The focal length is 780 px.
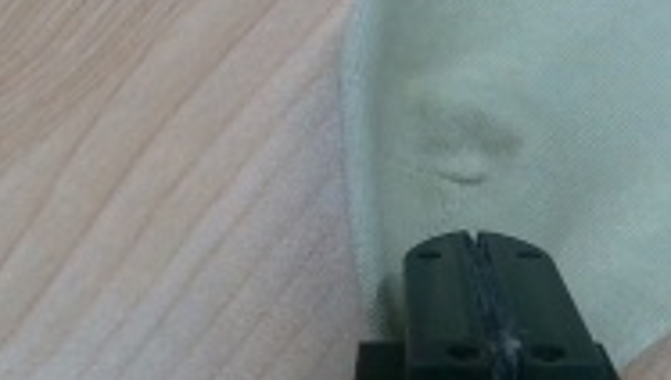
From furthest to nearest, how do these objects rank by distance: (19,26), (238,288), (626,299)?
(19,26), (238,288), (626,299)

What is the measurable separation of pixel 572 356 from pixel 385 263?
3.3 cm

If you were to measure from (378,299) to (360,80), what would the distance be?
30 mm

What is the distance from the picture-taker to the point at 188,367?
0.114 m

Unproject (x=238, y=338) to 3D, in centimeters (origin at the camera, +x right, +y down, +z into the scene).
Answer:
(-1.4, 2.2, 11.5)

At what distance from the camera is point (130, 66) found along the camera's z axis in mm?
143

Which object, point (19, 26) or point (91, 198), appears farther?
point (19, 26)

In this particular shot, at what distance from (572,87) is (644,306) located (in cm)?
3.3

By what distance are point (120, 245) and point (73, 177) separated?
0.052 ft

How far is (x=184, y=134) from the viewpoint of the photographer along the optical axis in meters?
0.135

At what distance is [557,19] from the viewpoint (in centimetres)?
11.7

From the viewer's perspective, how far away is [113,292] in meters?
0.121

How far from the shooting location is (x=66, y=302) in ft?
0.397

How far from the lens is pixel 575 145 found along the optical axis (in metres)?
0.104

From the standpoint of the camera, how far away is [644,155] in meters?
0.103

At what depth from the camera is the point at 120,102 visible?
139 mm

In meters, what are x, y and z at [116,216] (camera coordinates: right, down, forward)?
(-0.035, 0.005, 0.128)

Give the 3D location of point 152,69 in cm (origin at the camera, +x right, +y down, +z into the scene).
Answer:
(-3.2, -2.1, 14.2)

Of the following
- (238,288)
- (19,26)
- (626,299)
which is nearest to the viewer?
(626,299)

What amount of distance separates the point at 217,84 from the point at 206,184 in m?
0.020

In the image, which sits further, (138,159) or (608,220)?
(138,159)

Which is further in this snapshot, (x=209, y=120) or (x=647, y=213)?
(x=209, y=120)

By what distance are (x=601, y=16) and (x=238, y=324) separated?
71 mm
